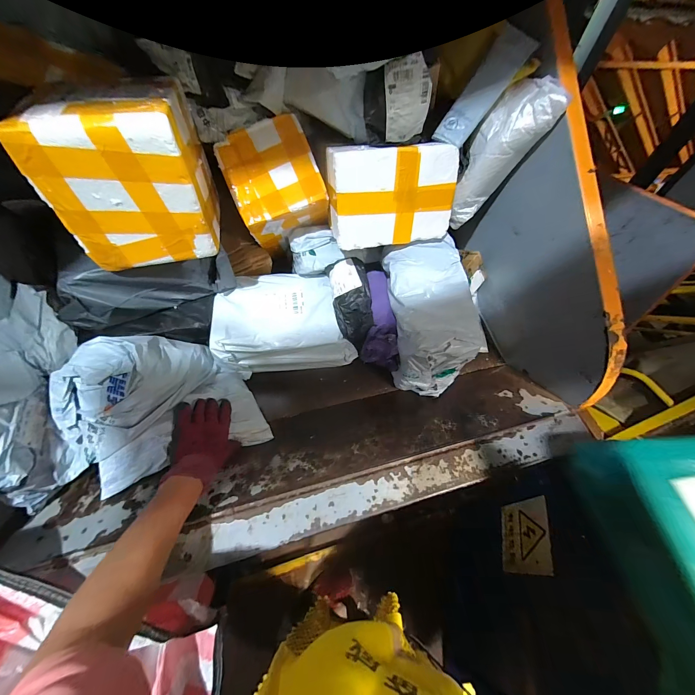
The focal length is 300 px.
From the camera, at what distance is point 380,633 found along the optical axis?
0.966 feet

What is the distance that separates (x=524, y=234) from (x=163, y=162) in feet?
2.181

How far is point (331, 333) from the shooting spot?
0.641 m

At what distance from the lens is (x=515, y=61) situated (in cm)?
51.2

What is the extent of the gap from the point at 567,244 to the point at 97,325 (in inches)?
34.97

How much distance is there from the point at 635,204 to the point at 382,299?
3.491ft

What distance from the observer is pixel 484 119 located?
0.552 metres

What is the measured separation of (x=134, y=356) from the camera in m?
0.485

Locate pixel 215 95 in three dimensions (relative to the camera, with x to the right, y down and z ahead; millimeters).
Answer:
(-223, -426, 514)

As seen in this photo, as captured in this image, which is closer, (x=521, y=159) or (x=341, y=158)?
(x=341, y=158)

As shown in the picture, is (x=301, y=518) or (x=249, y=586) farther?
(x=249, y=586)

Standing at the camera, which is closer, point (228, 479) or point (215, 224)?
point (228, 479)

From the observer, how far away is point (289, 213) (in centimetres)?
60.9

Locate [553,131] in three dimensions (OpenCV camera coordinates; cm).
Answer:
(35.9, -37.6, 53.0)

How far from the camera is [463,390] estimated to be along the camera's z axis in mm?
664

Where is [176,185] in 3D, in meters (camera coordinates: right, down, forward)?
(-0.249, -0.235, 0.443)

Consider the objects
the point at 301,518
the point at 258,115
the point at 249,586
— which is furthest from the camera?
the point at 249,586

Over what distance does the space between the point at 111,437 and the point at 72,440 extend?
68 mm

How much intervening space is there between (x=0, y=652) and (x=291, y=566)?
0.878 meters

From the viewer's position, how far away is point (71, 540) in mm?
441

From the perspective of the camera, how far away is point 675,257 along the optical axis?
98.1 cm

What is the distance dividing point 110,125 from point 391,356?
0.554m

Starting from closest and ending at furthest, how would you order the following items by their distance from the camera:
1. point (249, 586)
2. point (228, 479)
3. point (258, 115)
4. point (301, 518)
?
point (301, 518) → point (228, 479) → point (258, 115) → point (249, 586)
